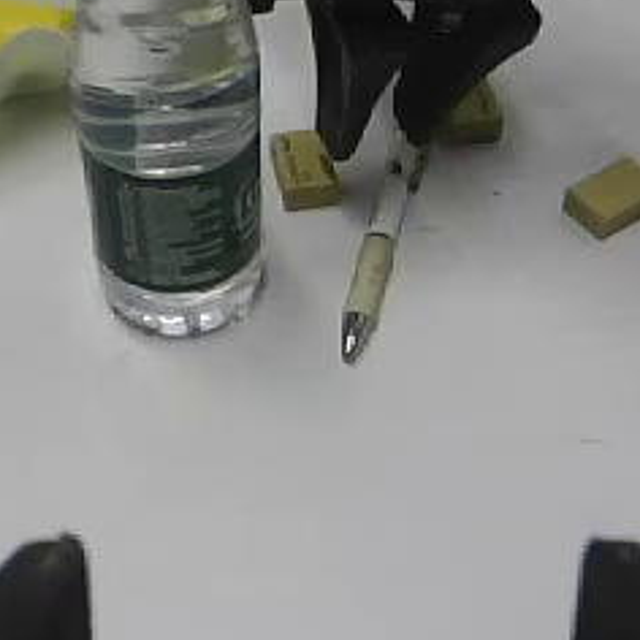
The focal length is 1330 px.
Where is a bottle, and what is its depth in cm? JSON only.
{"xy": [164, 74], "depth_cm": 37.2}
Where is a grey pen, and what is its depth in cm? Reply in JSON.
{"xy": [402, 177], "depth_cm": 51.1}
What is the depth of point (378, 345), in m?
0.456
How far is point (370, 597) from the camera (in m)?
0.390
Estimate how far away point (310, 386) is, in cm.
44.4
